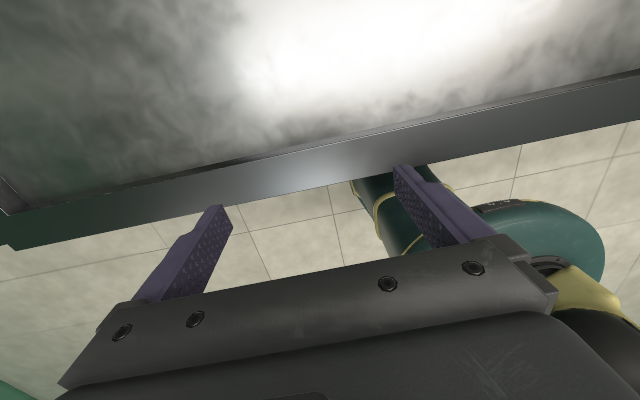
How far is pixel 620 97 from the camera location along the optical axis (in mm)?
392

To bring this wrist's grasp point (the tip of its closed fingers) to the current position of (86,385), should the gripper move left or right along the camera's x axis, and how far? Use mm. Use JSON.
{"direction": "left", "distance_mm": 46}

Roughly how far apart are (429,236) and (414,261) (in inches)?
2.00

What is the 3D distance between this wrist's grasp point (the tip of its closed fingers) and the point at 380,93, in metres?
0.336

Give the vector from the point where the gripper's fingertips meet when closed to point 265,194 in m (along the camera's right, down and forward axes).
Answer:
(-0.098, -0.010, 0.298)

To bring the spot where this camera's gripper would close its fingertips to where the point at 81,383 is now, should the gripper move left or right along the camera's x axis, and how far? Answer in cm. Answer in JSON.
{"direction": "left", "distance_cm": 4.8}

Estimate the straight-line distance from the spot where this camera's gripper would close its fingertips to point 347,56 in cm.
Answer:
32.9

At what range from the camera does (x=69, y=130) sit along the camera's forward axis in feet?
1.360

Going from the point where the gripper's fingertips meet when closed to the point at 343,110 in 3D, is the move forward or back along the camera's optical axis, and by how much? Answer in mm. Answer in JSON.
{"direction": "forward", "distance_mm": 267}

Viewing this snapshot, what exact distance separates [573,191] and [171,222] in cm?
272.6

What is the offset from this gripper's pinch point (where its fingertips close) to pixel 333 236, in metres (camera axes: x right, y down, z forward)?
(0.105, 0.264, 1.522)

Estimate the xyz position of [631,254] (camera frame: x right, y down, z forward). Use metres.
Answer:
(2.565, 0.449, 1.913)

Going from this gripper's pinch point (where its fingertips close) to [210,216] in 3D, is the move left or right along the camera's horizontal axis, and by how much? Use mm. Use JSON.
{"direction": "left", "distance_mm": 58}

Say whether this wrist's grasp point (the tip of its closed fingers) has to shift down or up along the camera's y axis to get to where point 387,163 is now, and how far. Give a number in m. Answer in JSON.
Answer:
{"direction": "up", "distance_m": 0.067}

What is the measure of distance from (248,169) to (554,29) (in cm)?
55.6

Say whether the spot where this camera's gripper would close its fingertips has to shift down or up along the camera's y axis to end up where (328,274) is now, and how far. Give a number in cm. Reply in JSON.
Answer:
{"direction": "down", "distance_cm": 2.2}

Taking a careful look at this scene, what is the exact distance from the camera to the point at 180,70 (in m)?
0.378

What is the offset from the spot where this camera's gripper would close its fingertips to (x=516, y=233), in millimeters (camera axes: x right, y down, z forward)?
(277, 47, 167)

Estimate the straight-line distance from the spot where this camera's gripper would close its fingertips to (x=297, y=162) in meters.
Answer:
0.280

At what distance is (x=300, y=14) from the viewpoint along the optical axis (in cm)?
34.9
